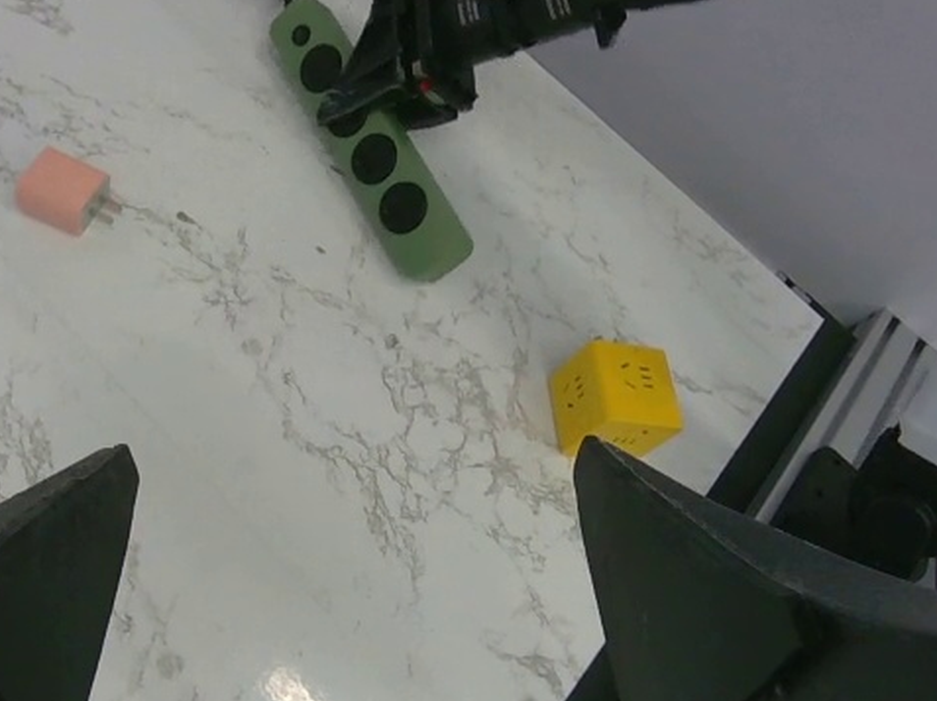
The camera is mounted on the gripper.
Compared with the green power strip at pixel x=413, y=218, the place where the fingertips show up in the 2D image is lower.
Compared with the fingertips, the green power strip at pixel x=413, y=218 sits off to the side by 3.8cm right.
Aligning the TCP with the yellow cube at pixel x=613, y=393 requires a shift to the right.
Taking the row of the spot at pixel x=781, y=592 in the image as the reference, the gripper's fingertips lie above it.
